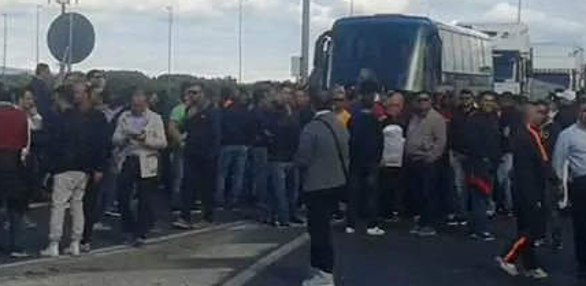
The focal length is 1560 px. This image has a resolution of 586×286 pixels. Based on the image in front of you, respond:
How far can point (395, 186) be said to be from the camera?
69.2 ft

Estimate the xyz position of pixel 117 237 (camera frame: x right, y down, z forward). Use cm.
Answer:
(-215, 115, 1897)

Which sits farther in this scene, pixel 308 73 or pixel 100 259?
pixel 308 73

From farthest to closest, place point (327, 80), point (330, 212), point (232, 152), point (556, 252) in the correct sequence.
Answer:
point (327, 80), point (232, 152), point (556, 252), point (330, 212)

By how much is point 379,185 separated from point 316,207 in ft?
20.5

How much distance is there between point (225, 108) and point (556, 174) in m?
7.92

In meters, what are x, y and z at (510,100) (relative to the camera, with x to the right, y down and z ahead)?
(3.22, -0.63, 23.22)

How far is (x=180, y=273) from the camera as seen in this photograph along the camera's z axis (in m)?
15.5

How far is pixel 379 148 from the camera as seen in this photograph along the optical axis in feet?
67.6

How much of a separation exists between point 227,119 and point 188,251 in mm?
5360

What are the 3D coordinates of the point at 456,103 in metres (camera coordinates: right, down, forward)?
(2.34, -0.57, 22.37)

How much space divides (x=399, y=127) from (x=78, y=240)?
5541mm

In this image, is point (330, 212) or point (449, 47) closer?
point (330, 212)

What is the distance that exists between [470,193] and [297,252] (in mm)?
3628

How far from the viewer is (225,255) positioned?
17.2 metres

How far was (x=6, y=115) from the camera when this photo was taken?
16.7 m

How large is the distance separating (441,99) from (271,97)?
323cm

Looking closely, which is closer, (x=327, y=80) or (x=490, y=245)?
(x=490, y=245)

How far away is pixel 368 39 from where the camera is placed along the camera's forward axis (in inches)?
1331

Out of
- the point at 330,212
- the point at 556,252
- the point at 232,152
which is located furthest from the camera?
the point at 232,152

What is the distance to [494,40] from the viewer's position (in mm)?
53701

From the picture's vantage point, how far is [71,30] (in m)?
22.3

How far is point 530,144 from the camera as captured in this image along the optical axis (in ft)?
53.5
